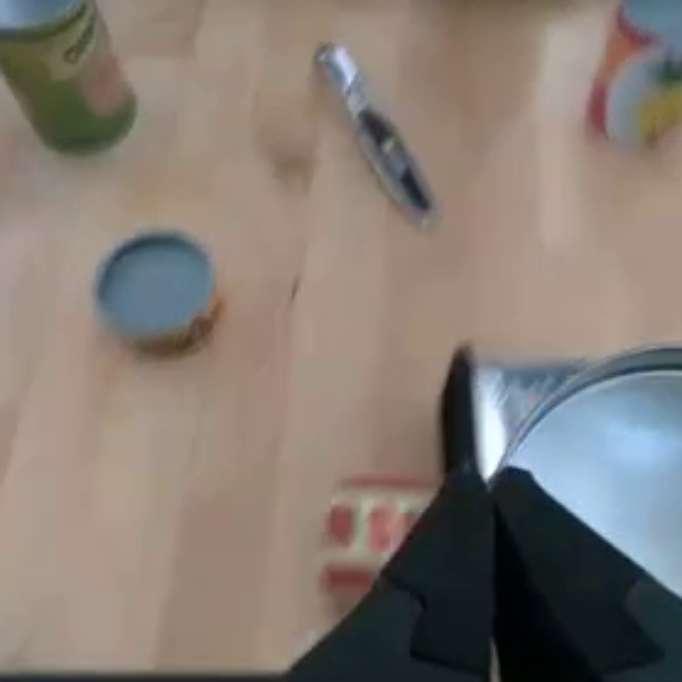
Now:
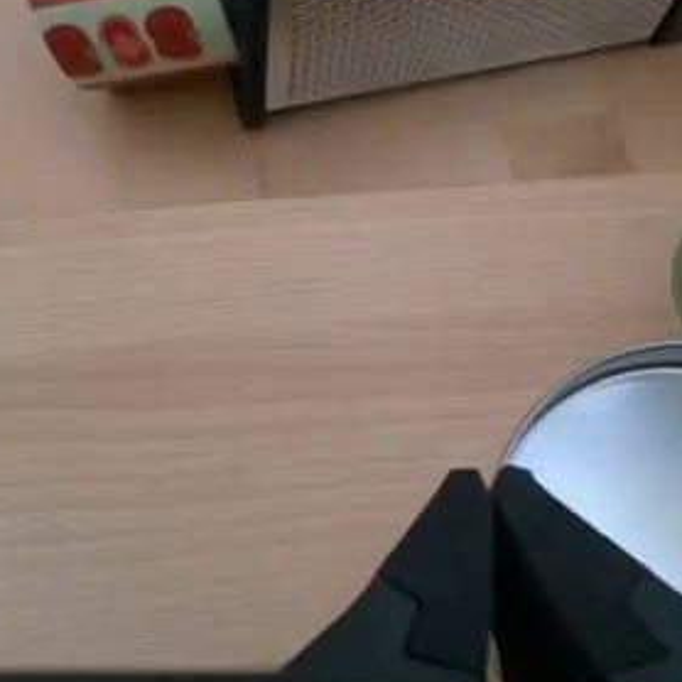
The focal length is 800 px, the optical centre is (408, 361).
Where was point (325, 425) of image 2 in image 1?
out of view
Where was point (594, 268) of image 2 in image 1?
out of view
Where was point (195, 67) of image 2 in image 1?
hidden
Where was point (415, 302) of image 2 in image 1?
out of view
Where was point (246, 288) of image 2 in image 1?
out of view
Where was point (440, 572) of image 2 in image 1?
on the gripper
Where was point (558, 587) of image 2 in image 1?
on the gripper
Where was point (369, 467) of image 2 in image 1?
out of view
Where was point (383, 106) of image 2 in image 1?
hidden
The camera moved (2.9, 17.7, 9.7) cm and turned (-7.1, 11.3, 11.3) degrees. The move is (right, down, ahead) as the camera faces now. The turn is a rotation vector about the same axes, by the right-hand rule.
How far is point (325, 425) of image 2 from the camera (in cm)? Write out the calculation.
In image 1: out of view, so can't triangulate
Depth by eye ≈ 21.0 cm
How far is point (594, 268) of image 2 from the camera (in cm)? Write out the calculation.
In image 1: out of view, so can't triangulate
Depth by eye ≈ 23.7 cm
